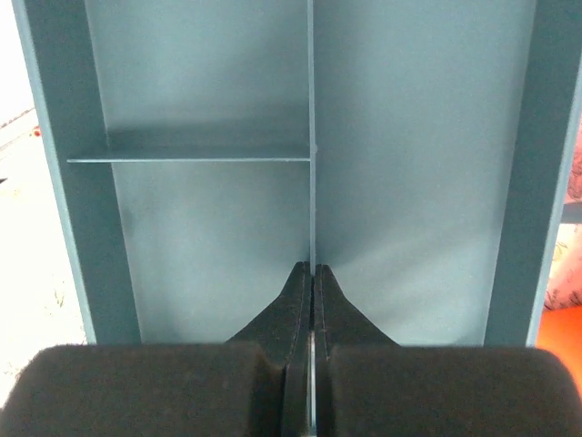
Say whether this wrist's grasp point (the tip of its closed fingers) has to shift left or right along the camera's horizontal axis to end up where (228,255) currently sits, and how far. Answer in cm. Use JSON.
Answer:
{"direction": "left", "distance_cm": 3.3}

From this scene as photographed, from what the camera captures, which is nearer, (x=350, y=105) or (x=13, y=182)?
(x=350, y=105)

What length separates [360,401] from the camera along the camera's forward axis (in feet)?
0.099

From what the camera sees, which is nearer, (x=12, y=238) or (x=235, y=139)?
(x=235, y=139)

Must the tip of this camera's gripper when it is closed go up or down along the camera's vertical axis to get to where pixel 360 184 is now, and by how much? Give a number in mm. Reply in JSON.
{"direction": "up", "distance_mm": 33}

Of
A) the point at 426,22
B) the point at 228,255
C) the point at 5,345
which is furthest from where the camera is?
the point at 5,345

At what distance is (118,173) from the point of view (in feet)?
0.474

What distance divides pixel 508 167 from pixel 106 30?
0.475 ft

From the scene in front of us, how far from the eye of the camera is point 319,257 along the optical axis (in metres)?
0.150

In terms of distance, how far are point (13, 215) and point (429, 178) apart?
26.1cm

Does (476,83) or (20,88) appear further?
(20,88)

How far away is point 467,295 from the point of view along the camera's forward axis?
15.1 cm

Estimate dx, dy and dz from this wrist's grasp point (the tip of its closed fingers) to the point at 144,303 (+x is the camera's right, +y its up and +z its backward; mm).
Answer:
(-67, -13, -10)

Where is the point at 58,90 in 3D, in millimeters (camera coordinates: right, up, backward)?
(-68, 38, -121)

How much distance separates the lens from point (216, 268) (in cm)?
15.3

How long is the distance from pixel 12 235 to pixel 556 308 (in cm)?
38.7

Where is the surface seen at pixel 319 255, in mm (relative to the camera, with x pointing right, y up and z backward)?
(11, -14, -149)

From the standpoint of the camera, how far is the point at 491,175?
13.7 centimetres

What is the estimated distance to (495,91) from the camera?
0.425ft

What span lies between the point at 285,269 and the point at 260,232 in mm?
17

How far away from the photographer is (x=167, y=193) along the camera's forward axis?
0.477 feet

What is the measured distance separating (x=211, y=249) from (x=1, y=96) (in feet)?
0.650

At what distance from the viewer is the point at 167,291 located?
0.157 meters

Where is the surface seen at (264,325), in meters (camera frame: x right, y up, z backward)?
(-0.006, -0.024, -0.087)

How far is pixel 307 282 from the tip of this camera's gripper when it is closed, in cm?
2.9

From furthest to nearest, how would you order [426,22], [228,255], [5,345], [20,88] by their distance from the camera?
[5,345] > [20,88] > [228,255] > [426,22]

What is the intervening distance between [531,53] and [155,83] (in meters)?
0.126
